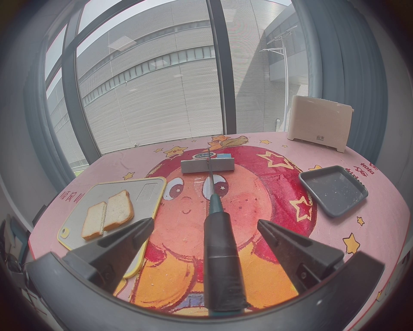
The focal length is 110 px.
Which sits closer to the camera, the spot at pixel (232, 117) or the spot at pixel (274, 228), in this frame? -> spot at pixel (274, 228)
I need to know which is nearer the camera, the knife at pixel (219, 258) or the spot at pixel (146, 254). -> knife at pixel (219, 258)
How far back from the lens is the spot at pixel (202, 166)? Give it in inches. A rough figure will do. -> 10
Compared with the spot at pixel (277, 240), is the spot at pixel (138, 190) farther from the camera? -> Yes.
